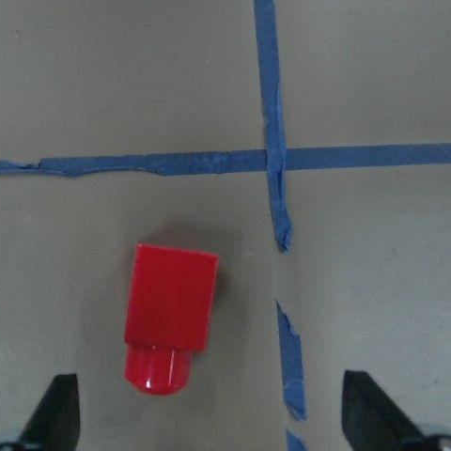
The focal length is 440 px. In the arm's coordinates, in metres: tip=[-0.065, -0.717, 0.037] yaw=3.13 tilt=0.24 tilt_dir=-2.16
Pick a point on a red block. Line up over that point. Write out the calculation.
Red block: at (165, 316)
Going straight down, the gripper lands at: (192, 361)
Gap right in the image ~ -0.014 m
Gap up in the image ~ 0.025 m
Image right, in the arm's axes = (cos(yaw), sin(yaw)) = (cos(3.13), sin(3.13)) = (-1.000, 0.012)
Image up, in the arm's axes = (-sin(yaw), cos(yaw)) = (-0.012, -1.000)
Move = gap right * image right + gap up * image up = -0.014 * (-1.000, 0.012) + 0.025 * (-0.012, -1.000) = (0.014, -0.025) m
New position = tip + move = (-0.065, -0.717) + (0.014, -0.025) = (-0.051, -0.742) m
Length of the move = sqrt(0.014**2 + (-0.025)**2) = 0.029 m
Lined up already (within 0.02 m)? 0.029 >= 0.02, so no
